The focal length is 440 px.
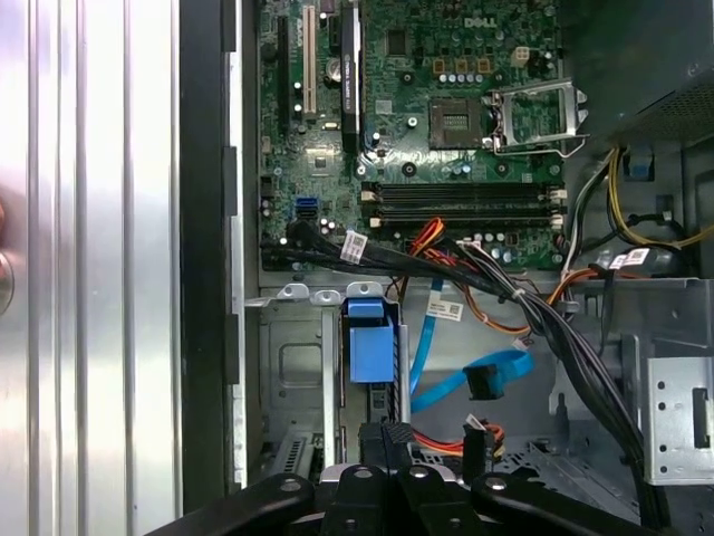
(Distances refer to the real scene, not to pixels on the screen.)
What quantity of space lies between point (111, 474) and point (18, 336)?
13.9cm

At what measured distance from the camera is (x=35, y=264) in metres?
0.37

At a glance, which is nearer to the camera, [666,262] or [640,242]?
[640,242]

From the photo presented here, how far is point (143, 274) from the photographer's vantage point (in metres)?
0.37

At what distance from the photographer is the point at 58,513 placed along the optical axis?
1.195 ft

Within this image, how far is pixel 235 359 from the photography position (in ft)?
0.66

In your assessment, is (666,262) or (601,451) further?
(666,262)

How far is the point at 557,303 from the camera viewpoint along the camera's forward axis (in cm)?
33.4

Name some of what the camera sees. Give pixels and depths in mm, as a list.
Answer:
- motherboard [446, 112]: 356 mm

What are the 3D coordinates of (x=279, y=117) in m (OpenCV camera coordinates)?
(-0.060, -0.124, 0.352)

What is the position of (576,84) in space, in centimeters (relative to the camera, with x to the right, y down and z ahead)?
(17.5, -14.9, 34.6)

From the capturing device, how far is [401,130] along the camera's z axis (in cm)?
35.7

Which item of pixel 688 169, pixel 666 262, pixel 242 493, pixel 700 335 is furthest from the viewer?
pixel 688 169

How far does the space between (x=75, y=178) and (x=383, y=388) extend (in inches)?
12.72

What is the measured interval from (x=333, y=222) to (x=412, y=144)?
0.09 meters

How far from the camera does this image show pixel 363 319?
0.21 metres

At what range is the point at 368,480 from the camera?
109 millimetres

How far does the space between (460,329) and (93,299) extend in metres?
0.31
